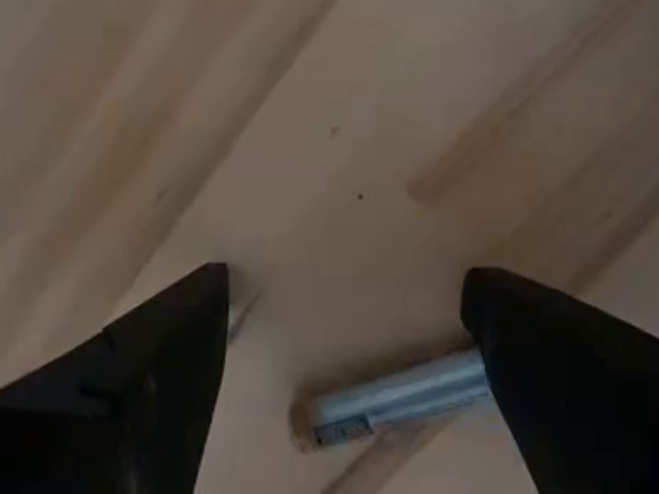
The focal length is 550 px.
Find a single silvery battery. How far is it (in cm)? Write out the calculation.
Position in the image: (396, 399)
Opposite edges: (312, 424), (483, 372)
Span in pixels = √((483 - 312)² + (424 - 372)²) = 179 px
Physical span ≈ 3.3 cm
Distance = focal length · physical span / span in pixels = 550 · 3.3 / 179 = 10.1 cm
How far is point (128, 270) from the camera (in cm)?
9.9
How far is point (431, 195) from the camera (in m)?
0.093
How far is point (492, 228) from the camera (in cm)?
9.4
